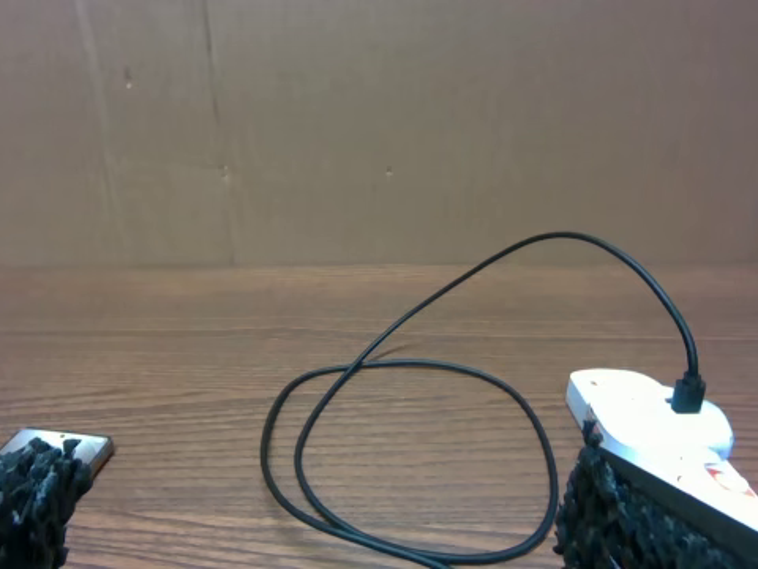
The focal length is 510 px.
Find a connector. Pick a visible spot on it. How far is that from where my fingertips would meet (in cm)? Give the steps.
Where the fingertips would meet: pixel (322, 470), depth ~ 9.5 cm
Connector: pixel (687, 394), depth ~ 27.8 cm
Forward = object depth - fingertip depth = 27.8 - 9.5 = 18.3 cm
Right of the fingertips ~ 19.9 cm
Down from the fingertips ~ 2.6 cm
Straight-line distance = sqrt(forward**2 + right**2 + down**2) = sqrt(18.3**2 + 19.9**2 + 2.6**2) = 27.2 cm
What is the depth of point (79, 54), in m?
0.565
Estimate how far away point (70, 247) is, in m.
0.668
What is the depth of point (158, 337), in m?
0.501
